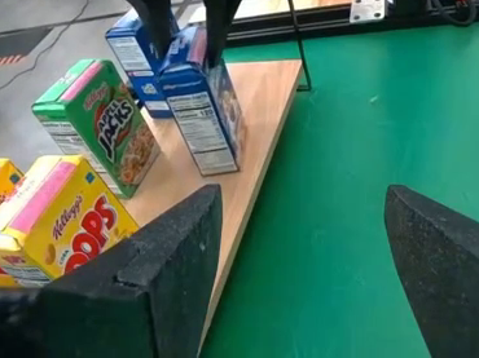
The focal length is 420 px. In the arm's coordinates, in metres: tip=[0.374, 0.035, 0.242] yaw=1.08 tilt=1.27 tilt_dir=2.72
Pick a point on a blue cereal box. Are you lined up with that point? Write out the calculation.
Blue cereal box: pixel (198, 88)
Where the gripper would land if lowered straight down: below the picture
Gap right in the picture ≈ -0.087 m
Gap up in the picture ≈ 0.218 m
Picture right, in the arm's axes = (cos(yaw), sin(yaw)) = (cos(1.08), sin(1.08)) = (0.471, 0.882)
Picture up, in the arm's axes = (-sin(yaw), cos(yaw)) = (-0.882, 0.471)
Move = gap right × picture right + gap up × picture up = -0.087 × (0.471, 0.882) + 0.218 × (-0.882, 0.471) = (-0.233, 0.026) m
Goal = tip + move = (0.374, 0.035) + (-0.233, 0.026) = (0.141, 0.061) m
Length of the move = √((-0.233)² + 0.026²) = 0.234 m
Lined up (within 0.02 m)? 0.234 ≥ 0.02, so no
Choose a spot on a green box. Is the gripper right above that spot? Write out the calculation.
Green box: pixel (86, 110)
Where the gripper would land if lowered straight down: below the picture
Gap right in the picture ≈ -0.193 m
Gap up in the picture ≈ 0.226 m
Picture right, in the arm's axes = (cos(yaw), sin(yaw)) = (cos(1.08), sin(1.08)) = (0.471, 0.882)
Picture up, in the arm's axes = (-sin(yaw), cos(yaw)) = (-0.882, 0.471)
Move = gap right × picture right + gap up × picture up = -0.193 × (0.471, 0.882) + 0.226 × (-0.882, 0.471) = (-0.290, -0.064) m
Goal = tip + move = (0.374, 0.035) + (-0.290, -0.064) = (0.084, -0.029) m
Length of the move = √((-0.290)² + (-0.064)²) = 0.297 m
Lined up (within 0.02 m)? 0.297 ≥ 0.02, so no
